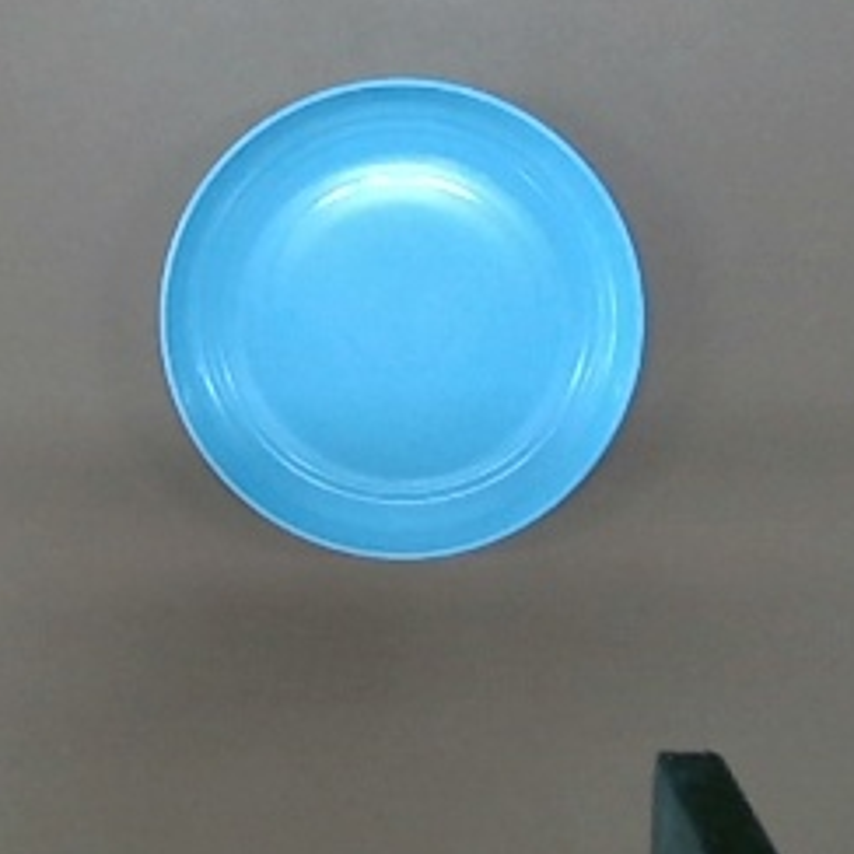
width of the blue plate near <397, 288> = 19.6 cm.
